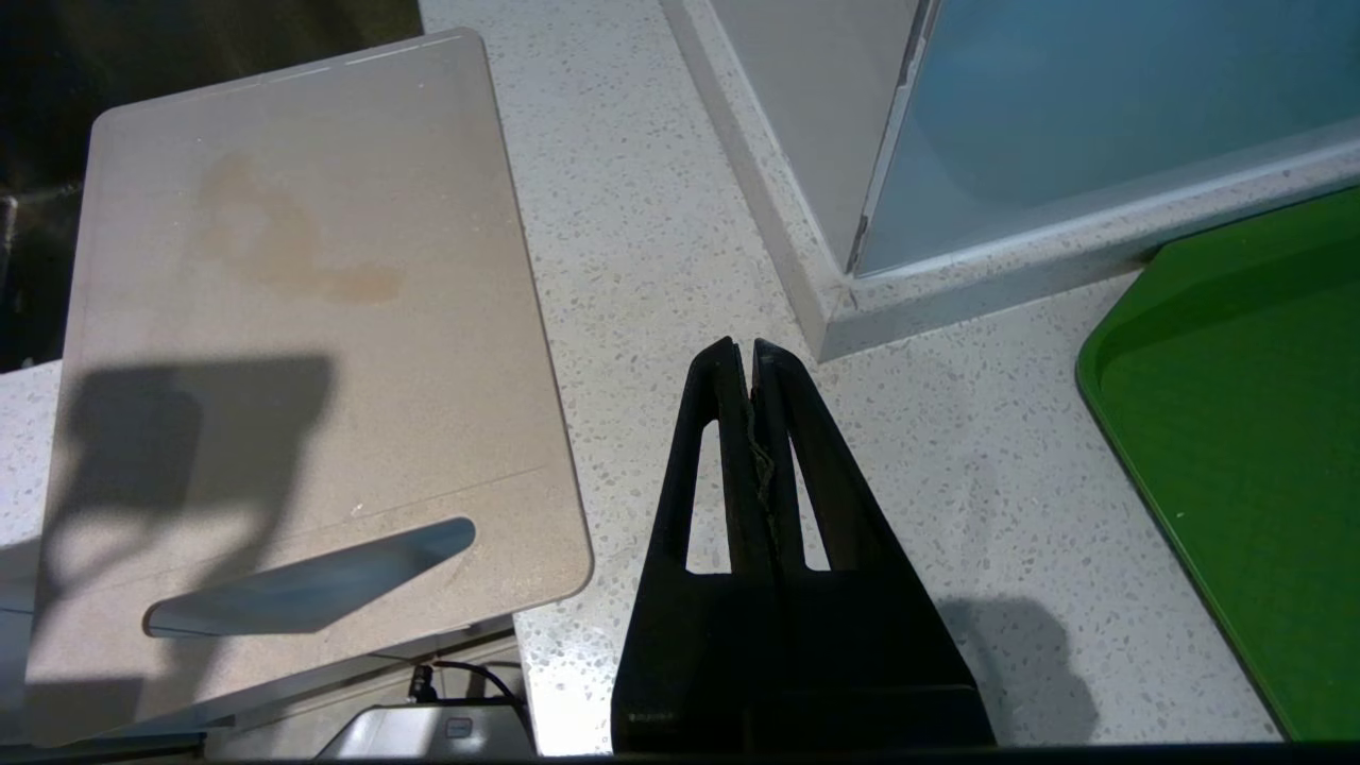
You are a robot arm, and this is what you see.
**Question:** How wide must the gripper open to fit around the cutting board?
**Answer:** 27.3 cm

